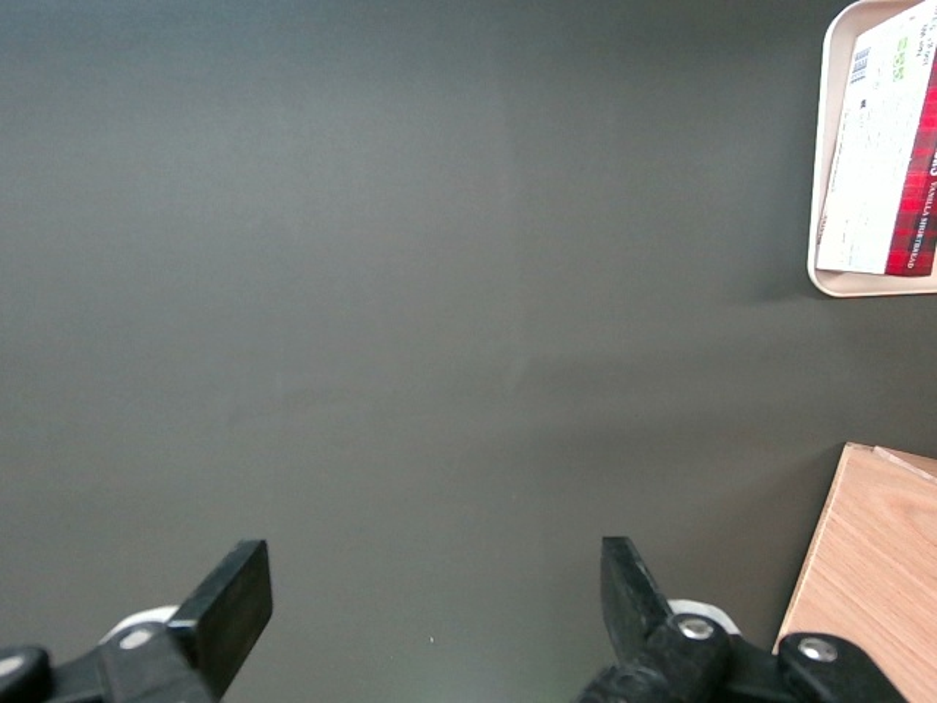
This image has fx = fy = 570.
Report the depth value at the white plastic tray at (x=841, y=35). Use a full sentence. Relative to the camera, the white plastic tray at (x=841, y=35) sits at a depth of 19.1 inches.
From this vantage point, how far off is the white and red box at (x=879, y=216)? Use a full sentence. The range from the camera to the white and red box at (x=879, y=216) is 17.3 inches.
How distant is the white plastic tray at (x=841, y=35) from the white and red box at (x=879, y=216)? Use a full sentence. Going straight from the white and red box at (x=879, y=216) to the white plastic tray at (x=841, y=35) covers 6.8 inches.
